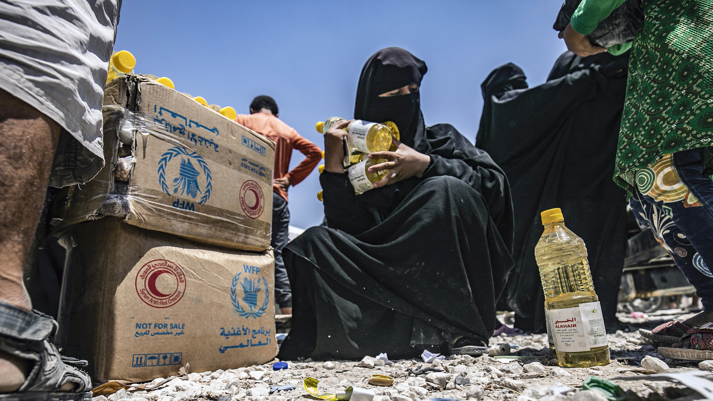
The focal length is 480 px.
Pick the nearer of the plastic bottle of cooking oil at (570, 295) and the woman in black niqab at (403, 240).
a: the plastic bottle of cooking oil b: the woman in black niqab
a
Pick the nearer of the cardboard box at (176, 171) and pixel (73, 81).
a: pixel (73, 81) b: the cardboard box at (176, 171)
a
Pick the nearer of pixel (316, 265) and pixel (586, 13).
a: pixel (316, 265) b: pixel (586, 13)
b
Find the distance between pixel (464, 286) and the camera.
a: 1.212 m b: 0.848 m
a
